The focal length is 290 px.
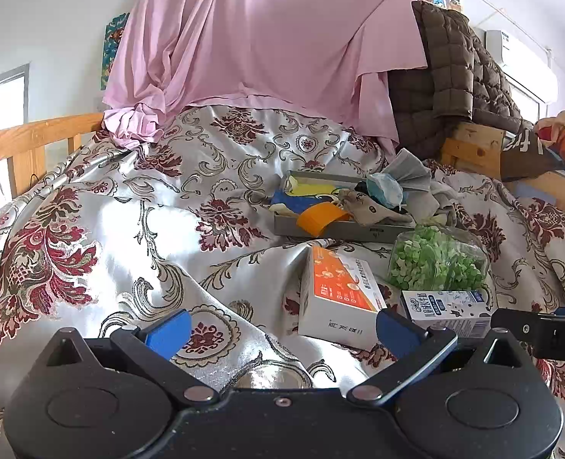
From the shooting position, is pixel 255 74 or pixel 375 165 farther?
pixel 255 74

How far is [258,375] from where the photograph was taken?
171mm

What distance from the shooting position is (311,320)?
0.24 meters

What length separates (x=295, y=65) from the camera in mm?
1033

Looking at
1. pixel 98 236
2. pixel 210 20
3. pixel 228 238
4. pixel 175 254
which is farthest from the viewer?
pixel 210 20

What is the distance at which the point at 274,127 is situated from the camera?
0.79m

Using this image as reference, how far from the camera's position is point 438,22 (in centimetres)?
68.9

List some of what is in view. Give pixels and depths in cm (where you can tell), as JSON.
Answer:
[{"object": "quilt", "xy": [127, 223], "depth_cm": 28.8}, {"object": "band", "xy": [321, 217]}, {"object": "tray", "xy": [342, 231], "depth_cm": 43.8}]

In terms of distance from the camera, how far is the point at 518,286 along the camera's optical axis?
307mm

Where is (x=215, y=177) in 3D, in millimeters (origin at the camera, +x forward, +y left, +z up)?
(607, 147, 114)

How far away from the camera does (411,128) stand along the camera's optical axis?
2.756 ft

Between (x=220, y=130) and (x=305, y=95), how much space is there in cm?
51.8

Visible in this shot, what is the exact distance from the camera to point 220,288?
11.50 inches

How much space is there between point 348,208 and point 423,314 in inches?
10.10

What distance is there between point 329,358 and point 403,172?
1.201 feet

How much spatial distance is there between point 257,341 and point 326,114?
1065 mm

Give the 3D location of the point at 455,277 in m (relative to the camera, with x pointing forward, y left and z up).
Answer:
(0.317, -0.223, -0.060)

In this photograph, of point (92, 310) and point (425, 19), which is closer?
point (92, 310)
